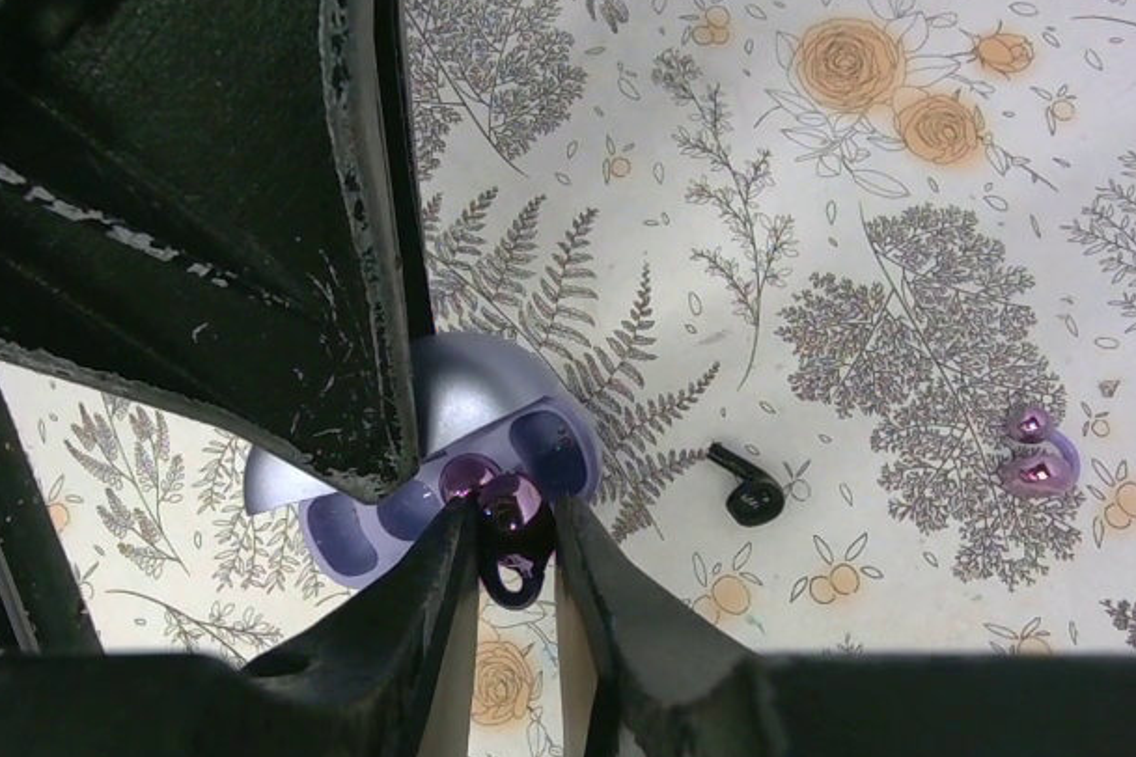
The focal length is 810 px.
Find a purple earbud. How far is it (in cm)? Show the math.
Pixel: (1038, 476)
Endpoints: (1039, 407), (1039, 496)
Size in pixels = 496 - 407 = 89 px
Real size ≈ 2.9 cm
Depth = focal length * real size / size in pixels = 810 * 2.9 / 89 = 26.4 cm
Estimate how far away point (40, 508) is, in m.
0.29
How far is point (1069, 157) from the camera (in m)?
0.28
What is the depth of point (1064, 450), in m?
0.26
